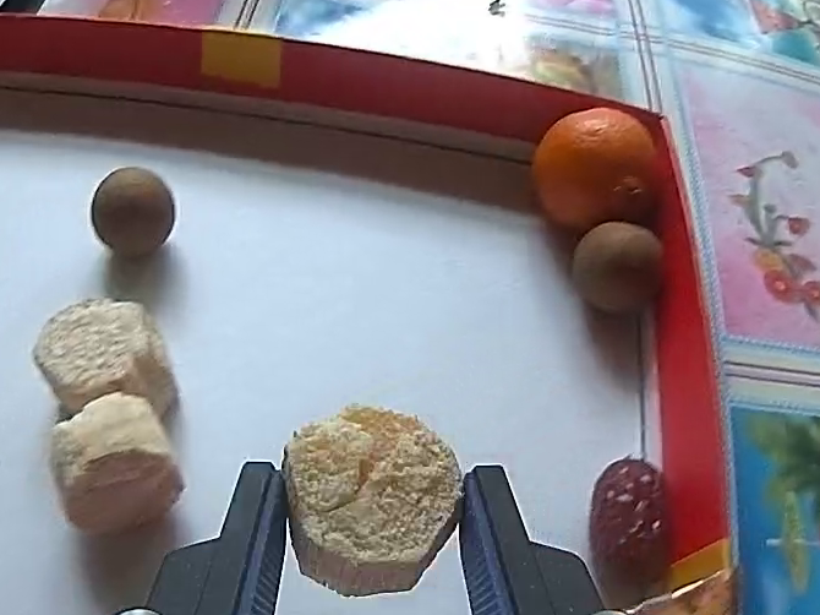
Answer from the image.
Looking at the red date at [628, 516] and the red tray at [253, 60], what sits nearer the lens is the red date.
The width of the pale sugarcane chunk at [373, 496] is 2.6 cm.
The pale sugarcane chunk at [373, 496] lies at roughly 11.2 cm from the camera.
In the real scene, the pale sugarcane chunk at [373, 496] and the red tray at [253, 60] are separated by 14.4 cm, point to point.
